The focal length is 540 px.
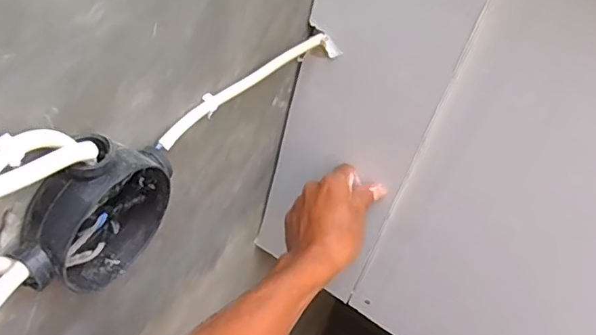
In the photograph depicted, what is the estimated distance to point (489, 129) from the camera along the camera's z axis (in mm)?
455

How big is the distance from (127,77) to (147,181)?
0.238 feet

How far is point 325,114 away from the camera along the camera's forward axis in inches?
21.31

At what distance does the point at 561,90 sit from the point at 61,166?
0.36 m

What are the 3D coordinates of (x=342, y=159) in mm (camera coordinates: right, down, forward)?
(46, -9, 565)

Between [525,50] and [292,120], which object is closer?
[525,50]

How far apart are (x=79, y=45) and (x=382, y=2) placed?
0.28 meters

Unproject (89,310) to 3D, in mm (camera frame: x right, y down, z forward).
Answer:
(-161, 111, 416)

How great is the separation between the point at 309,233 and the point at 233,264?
0.737ft

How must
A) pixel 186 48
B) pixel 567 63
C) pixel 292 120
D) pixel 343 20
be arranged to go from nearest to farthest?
pixel 186 48
pixel 567 63
pixel 343 20
pixel 292 120

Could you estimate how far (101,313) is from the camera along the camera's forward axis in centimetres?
43.6

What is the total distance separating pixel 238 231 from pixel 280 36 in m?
0.28

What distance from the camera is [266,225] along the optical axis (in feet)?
2.48

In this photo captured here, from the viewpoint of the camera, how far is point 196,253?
561 millimetres

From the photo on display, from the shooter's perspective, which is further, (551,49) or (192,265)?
(192,265)

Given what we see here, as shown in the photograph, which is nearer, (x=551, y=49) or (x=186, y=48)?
(x=186, y=48)

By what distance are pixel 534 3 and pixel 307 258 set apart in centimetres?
26.5

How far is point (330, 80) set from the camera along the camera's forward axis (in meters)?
0.51

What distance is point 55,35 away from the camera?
23.7 cm

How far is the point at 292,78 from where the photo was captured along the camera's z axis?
533mm

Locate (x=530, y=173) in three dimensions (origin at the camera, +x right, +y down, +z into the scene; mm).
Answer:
(198, 5, 473)

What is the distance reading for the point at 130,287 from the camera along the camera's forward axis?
46.4 cm

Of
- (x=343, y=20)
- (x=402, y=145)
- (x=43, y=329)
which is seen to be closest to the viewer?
(x=43, y=329)
